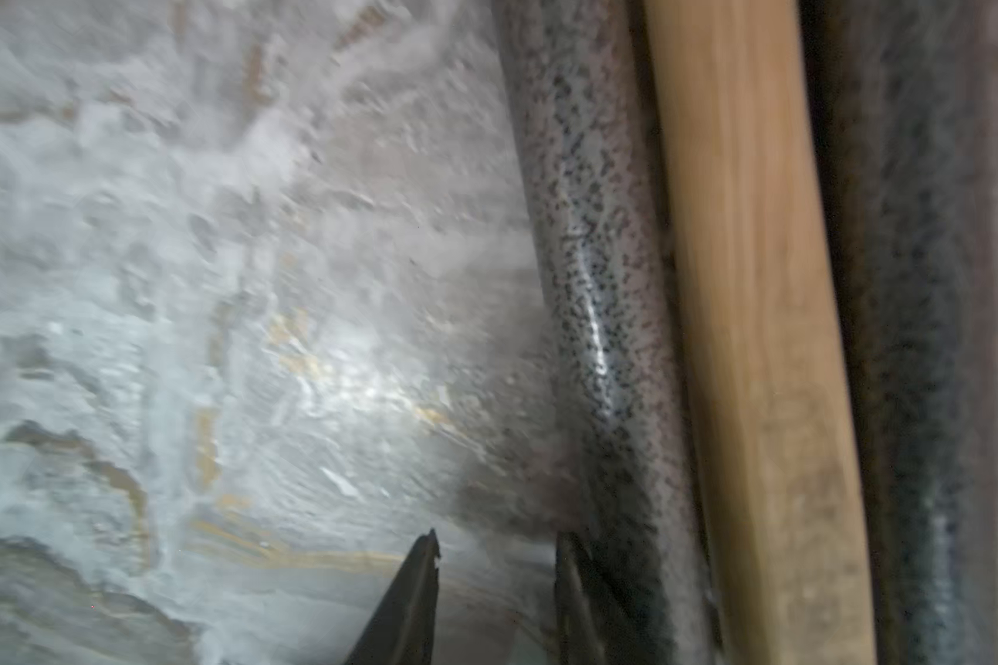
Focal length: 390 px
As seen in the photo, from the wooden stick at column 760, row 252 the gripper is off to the left.
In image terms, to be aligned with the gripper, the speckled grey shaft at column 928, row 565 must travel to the left.
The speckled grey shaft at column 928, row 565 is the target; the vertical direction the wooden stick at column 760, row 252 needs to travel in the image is down.
